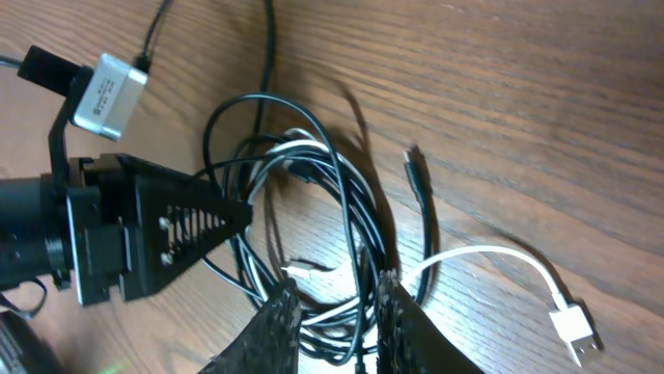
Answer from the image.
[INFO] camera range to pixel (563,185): 6.8in.
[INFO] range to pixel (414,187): 8.1in.
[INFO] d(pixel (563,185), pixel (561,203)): 0.4in.
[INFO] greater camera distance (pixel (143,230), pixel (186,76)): Pixel (186,76).
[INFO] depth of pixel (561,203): 6.8in.
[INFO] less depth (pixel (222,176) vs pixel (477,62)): Pixel (477,62).
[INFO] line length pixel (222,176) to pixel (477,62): 8.2in.
